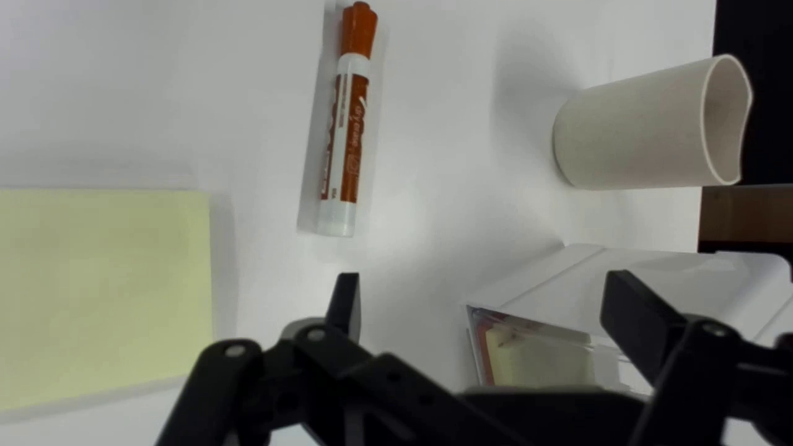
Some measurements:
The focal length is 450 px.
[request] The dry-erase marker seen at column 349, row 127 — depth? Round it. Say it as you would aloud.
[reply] Twenty-two centimetres.
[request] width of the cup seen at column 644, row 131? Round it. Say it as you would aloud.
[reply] Seven centimetres.
